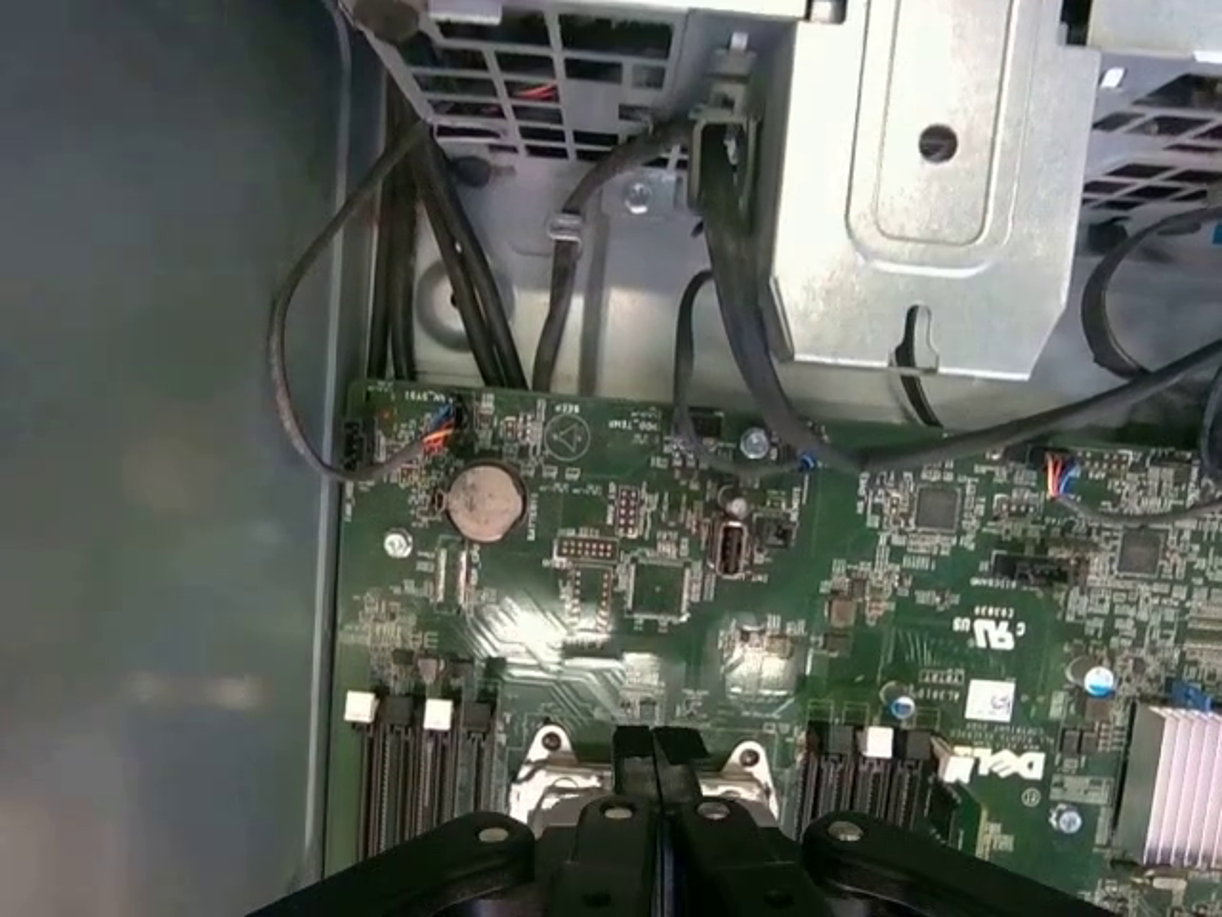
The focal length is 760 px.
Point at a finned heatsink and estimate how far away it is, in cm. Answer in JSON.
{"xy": [1175, 776], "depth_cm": 20.5}
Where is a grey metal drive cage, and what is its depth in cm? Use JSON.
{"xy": [934, 172], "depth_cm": 11.9}
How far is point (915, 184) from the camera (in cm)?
11.9
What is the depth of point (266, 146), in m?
0.15
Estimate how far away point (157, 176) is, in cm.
11.7
